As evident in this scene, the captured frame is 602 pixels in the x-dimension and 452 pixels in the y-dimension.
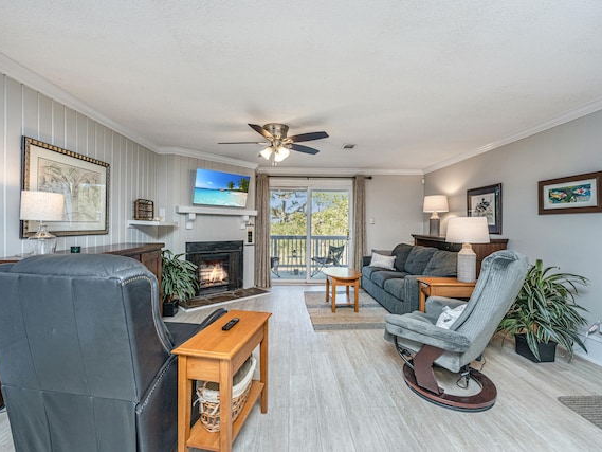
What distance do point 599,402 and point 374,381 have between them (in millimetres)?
1526

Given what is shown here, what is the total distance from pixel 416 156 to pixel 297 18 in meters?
3.74

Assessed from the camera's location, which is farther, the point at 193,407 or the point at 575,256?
the point at 575,256

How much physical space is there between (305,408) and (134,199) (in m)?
3.30

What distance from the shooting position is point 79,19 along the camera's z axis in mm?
1619

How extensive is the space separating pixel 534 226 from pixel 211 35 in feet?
12.3

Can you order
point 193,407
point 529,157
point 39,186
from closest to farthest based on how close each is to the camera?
point 193,407 → point 39,186 → point 529,157

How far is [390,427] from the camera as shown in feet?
5.84

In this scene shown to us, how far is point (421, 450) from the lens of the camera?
1.60 m

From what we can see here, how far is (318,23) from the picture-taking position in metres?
1.64

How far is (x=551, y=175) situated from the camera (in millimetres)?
3122

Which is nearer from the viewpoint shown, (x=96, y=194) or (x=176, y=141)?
(x=96, y=194)

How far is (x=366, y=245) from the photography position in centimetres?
583

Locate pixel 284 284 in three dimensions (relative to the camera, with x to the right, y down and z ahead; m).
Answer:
(-0.35, 1.18, 5.85)

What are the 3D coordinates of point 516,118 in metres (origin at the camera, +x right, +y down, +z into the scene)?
(2.28, -1.14, 3.07)

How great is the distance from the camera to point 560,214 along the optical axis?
3.01 meters

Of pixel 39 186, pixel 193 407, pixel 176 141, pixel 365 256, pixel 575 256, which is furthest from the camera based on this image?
pixel 365 256

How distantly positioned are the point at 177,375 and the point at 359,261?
4.74m

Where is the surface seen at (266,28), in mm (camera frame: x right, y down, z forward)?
(-205, -1153, 1680)

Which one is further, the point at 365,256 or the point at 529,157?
the point at 365,256

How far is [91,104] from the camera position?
2.78 metres

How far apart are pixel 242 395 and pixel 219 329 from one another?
0.40 meters

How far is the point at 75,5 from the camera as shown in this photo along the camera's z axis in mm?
1517
